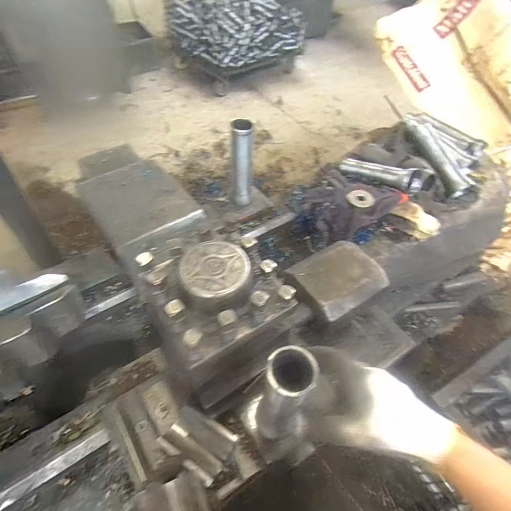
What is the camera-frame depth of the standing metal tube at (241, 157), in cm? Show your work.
Opposite edges: (241, 118), (244, 206)
True size across the line of sight ≈ 19.3 cm
Apparent size = √((244 - 241)² + (206 - 118)²) = 88 px
Focal length ≈ 340 px
Distance from the camera = focal length · true size / apparent size = 340 · 19.3 / 88 = 74.6 cm
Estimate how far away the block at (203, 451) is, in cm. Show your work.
Opposite edges: (172, 423), (235, 473)
True size across the line of sight ≈ 11.1 cm
Apparent size = √((235 - 172)² + (473 - 423)²) = 80 px
Distance from the camera = focal length · true size / apparent size = 340 · 11.1 / 80 = 47.2 cm
